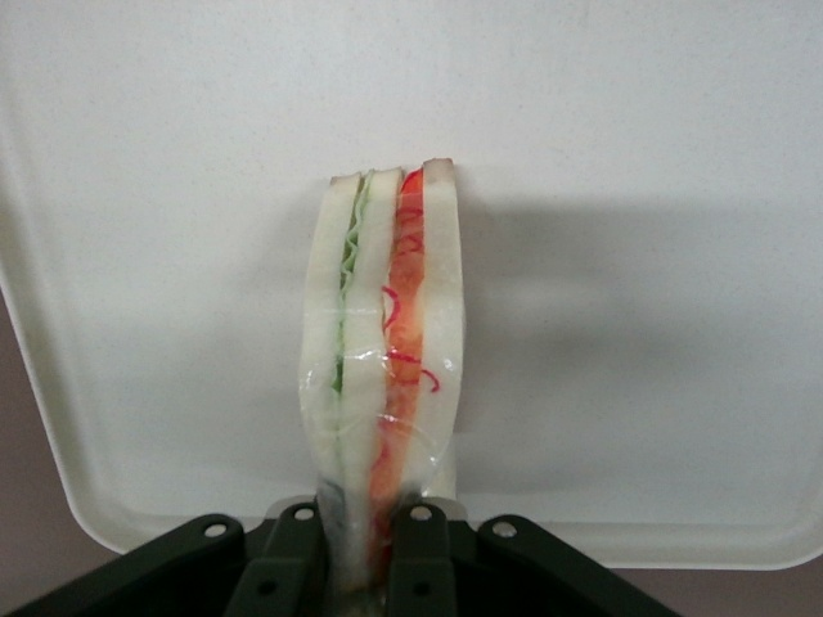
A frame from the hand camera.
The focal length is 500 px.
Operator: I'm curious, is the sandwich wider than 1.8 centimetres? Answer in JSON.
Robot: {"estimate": true}
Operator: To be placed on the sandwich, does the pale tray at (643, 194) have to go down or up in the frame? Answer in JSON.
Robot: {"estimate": "down"}
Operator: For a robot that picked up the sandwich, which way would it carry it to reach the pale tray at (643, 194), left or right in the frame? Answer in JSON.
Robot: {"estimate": "right"}
